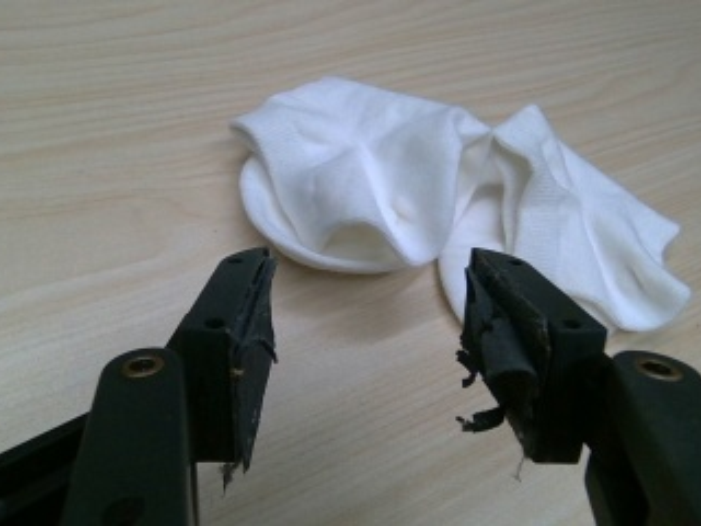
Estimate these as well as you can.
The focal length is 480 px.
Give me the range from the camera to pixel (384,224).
0.143m

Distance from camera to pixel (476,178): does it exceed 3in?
Yes

